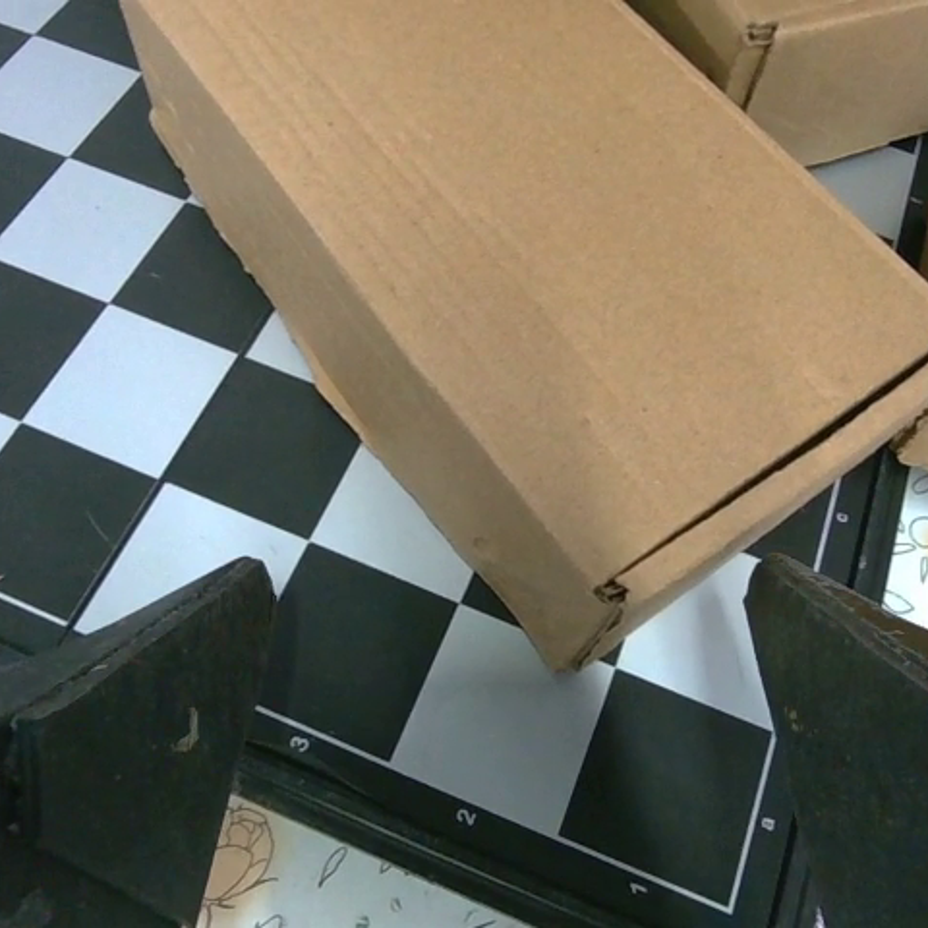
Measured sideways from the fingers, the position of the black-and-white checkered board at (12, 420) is 11.3 cm to the left.
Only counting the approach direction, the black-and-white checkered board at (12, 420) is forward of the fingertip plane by 4.8 cm.
